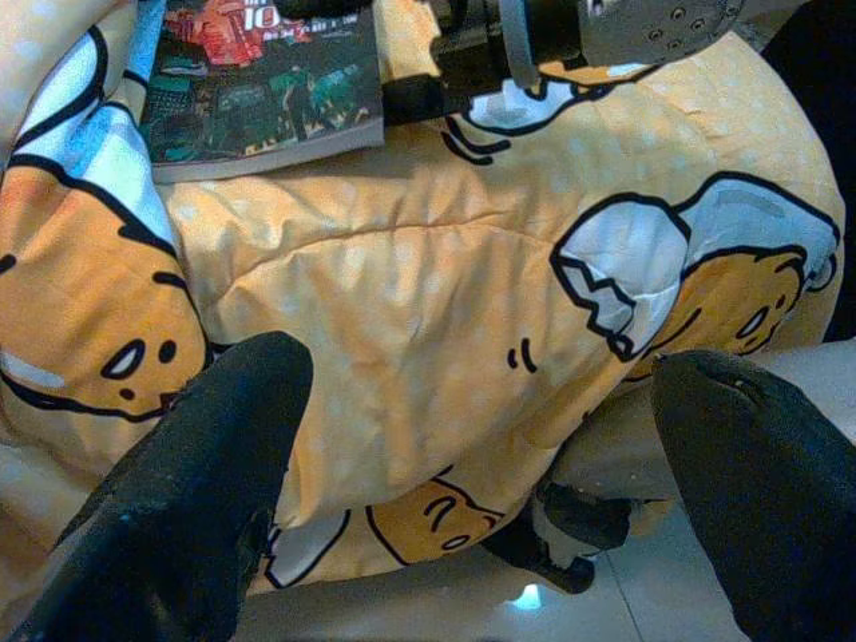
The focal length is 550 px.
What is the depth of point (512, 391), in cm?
36.5
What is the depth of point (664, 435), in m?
0.098
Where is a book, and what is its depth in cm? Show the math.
Position in the image: (257, 90)
Endpoints: (147, 93), (379, 75)
Apparent size = √((379 - 147)² + (93 - 75)²) = 233 px
True size ≈ 13.9 cm
Distance = focal length · true size / apparent size = 550 · 13.9 / 233 = 32.8 cm
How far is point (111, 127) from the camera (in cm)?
27.6
